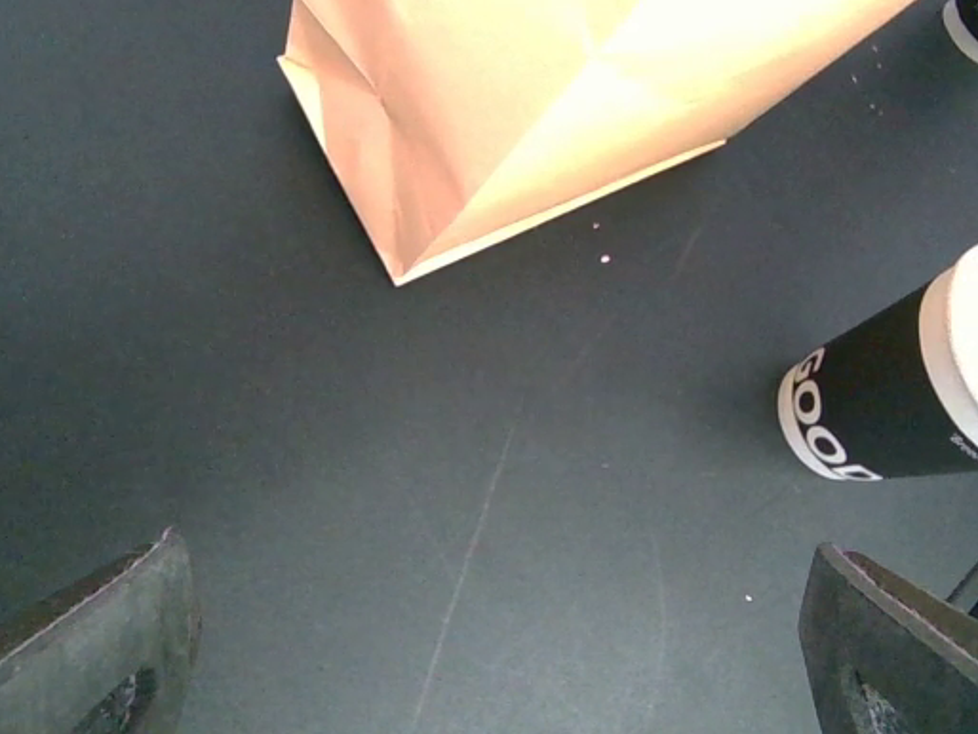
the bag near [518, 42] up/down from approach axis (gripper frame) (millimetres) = 56 up
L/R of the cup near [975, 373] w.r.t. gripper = right
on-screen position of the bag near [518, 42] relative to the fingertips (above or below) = above
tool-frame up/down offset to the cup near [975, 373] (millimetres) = 51 down
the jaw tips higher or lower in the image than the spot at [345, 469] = lower
